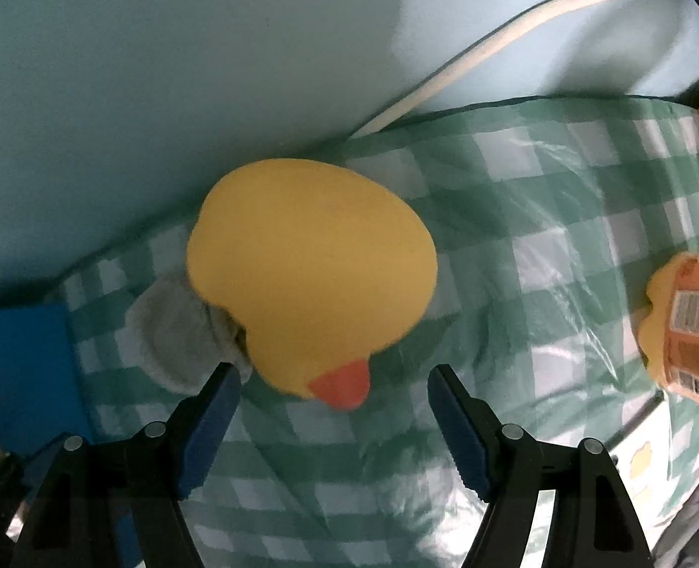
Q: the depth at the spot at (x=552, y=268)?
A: approx. 5.2 inches
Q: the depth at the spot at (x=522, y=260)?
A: approx. 5.3 inches
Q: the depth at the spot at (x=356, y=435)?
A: approx. 5.5 inches
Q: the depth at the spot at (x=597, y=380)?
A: approx. 4.8 inches
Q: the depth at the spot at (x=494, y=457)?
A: approx. 2.5 inches
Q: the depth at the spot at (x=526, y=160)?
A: approx. 5.3 inches
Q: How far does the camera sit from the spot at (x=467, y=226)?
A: approx. 5.6 inches
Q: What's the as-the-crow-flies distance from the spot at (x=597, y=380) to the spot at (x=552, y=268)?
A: approx. 2.7 inches
